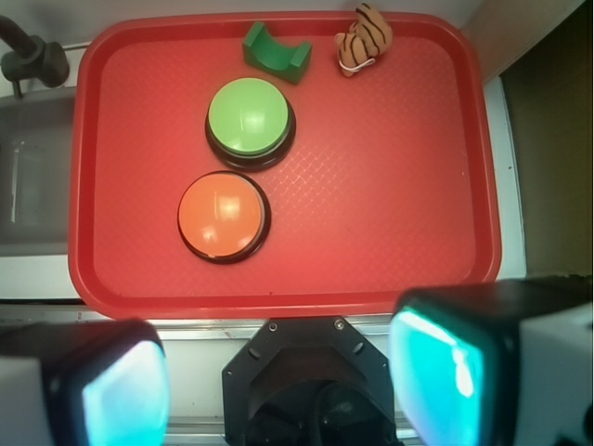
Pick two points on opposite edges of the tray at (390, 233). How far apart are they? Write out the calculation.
Actual span ≈ 40.5 cm
Edge pixels: (73, 169), (492, 160)
Span in the image = √((492 - 73)² + (169 - 160)²) = 419 px
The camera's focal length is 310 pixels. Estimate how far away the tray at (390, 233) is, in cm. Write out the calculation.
Depth = focal length · actual span / span in the image = 310 · 40.5 / 419 = 30.0 cm
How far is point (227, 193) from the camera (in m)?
0.259
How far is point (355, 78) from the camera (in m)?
0.307
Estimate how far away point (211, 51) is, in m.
0.305
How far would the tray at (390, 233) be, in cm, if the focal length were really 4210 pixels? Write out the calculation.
Depth = focal length · actual span / span in the image = 4210 · 40.5 / 419 = 406.9 cm
